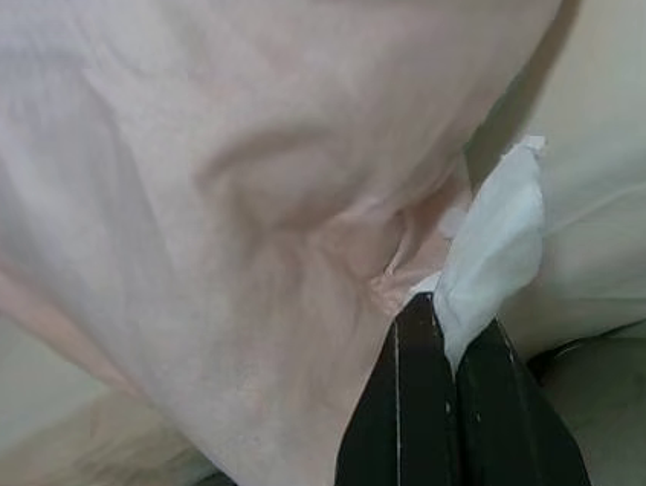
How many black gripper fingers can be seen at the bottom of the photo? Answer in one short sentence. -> There are two black gripper fingers.
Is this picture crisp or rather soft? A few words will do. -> Rather soft and blurry
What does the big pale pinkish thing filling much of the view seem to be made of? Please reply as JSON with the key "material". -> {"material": "fabric"}
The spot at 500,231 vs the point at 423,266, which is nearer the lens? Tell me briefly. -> The spot at 500,231 is closest.
